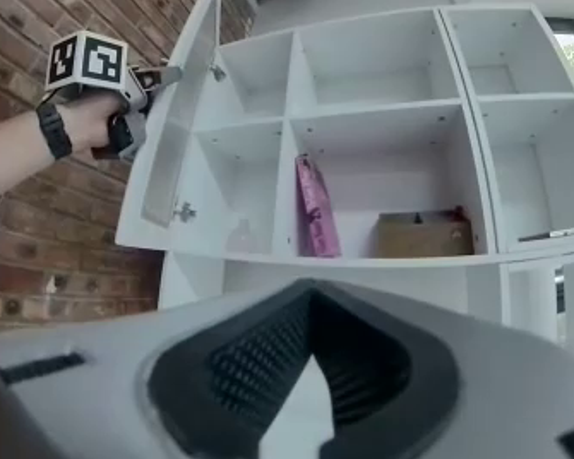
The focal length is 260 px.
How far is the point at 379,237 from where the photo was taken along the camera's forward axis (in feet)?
1.722

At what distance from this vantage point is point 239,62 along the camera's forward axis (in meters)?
0.748

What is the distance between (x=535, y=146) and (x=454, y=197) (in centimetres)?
32.0

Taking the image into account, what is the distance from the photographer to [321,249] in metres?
0.549

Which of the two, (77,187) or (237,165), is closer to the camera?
(77,187)

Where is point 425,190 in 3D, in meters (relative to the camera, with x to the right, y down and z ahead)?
(0.368, -0.089, 0.627)

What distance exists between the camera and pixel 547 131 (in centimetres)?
43.7

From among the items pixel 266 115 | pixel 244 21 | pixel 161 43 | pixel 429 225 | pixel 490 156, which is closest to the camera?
pixel 490 156

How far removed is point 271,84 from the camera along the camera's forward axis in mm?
844

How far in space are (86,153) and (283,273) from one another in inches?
23.20

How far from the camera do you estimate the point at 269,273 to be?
77.9cm

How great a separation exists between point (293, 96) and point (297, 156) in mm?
152

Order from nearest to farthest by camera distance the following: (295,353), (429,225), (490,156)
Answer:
(295,353)
(490,156)
(429,225)

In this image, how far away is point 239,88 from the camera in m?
0.838

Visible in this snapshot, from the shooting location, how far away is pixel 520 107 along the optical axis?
1.249 feet

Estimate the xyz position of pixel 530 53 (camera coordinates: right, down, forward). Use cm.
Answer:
(66.8, -43.8, 41.3)

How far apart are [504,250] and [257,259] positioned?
0.452 meters

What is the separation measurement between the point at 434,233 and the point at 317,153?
39.0cm

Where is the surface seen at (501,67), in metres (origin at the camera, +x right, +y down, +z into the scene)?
(0.699, -0.487, 0.557)

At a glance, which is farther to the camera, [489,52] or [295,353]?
[489,52]

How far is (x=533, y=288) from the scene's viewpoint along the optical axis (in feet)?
1.810

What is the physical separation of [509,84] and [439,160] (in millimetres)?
384

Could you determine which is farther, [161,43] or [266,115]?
[266,115]
